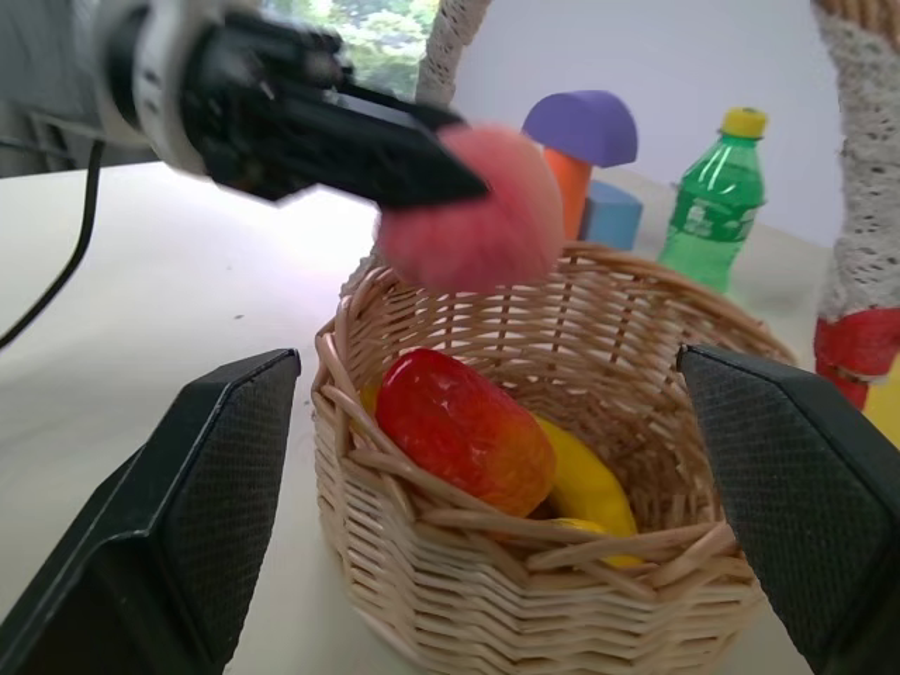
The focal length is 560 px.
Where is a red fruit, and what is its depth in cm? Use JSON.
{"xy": [457, 425], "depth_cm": 17.9}
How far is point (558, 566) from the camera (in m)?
0.141
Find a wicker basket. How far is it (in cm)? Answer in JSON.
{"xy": [473, 589], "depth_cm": 15.6}
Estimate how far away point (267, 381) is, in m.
0.084
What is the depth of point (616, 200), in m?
0.546
